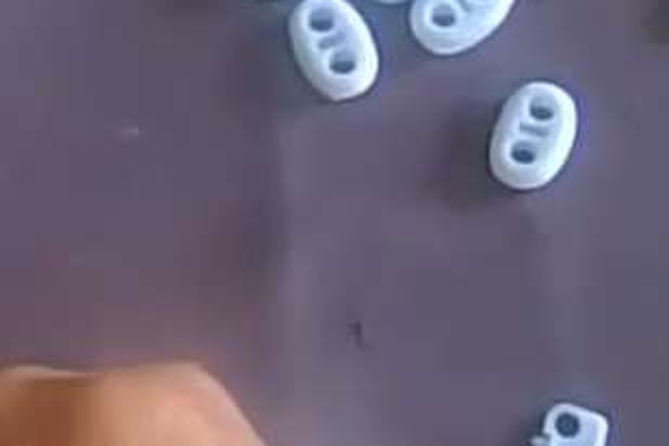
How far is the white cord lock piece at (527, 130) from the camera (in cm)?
32.6
